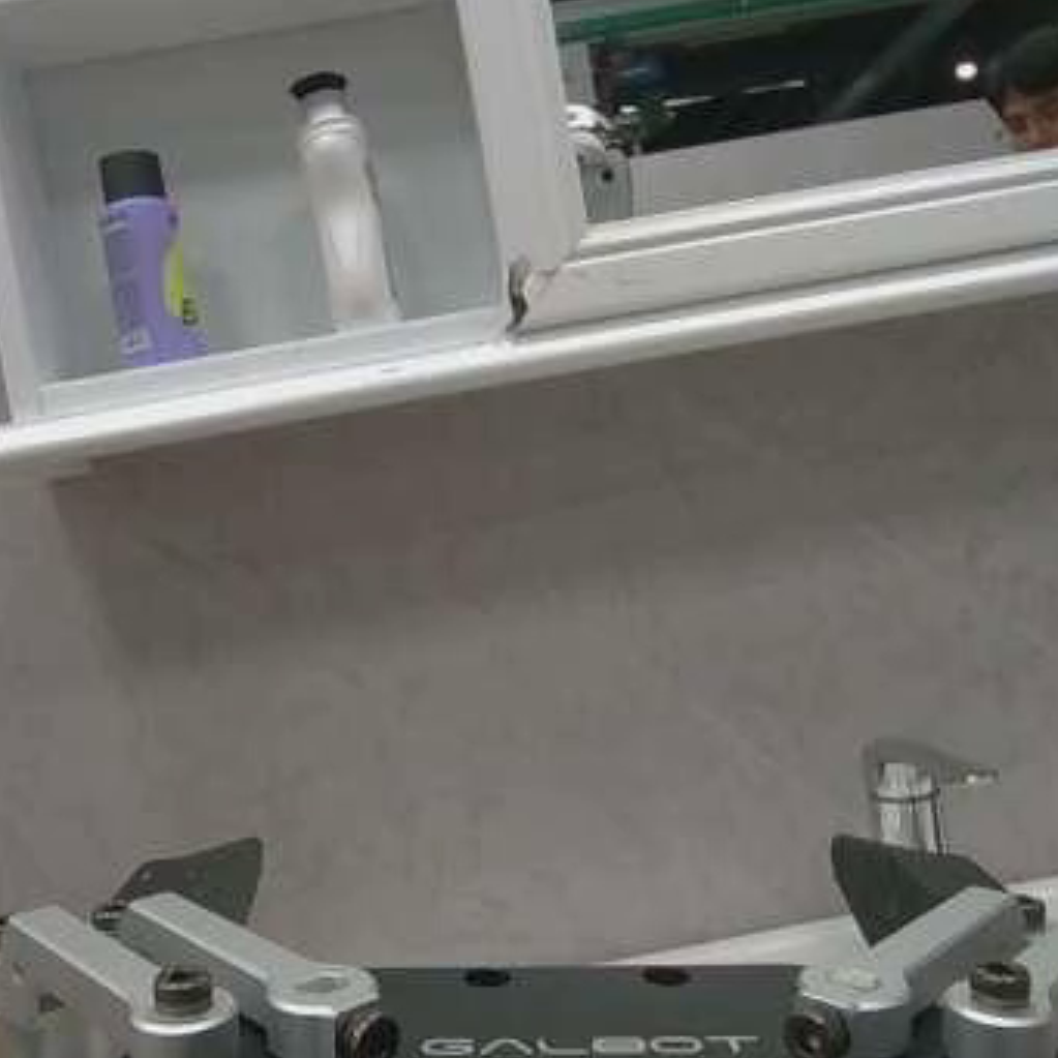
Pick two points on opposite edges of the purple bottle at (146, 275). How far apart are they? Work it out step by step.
Actual size ≈ 11.5 cm
Edges: (120, 154), (165, 360)
Size in the image = √((165 − 120)² + (360 − 154)²) = 211 px
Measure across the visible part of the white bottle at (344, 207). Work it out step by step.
Actual size ≈ 13.4 cm
Edges: (321, 87), (368, 325)
Size in the image = √((368 − 321)² + (325 − 87)²) = 243 px
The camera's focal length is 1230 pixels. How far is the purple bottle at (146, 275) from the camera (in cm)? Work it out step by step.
Distance = focal length × actual size / size in the image = 1230 × 11.5 / 211 = 67.0 cm
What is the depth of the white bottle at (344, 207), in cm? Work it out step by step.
Distance = focal length × actual size / size in the image = 1230 × 13.4 / 243 = 67.8 cm
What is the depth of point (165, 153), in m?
0.746
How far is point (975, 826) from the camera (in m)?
0.784
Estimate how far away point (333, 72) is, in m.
0.680
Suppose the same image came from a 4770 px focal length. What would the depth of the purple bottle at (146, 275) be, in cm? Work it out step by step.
Distance = focal length × actual size / size in the image = 4770 × 11.5 / 211 = 260.0 cm
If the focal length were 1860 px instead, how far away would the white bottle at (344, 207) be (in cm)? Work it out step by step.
Distance = focal length × actual size / size in the image = 1860 × 13.4 / 243 = 102.6 cm
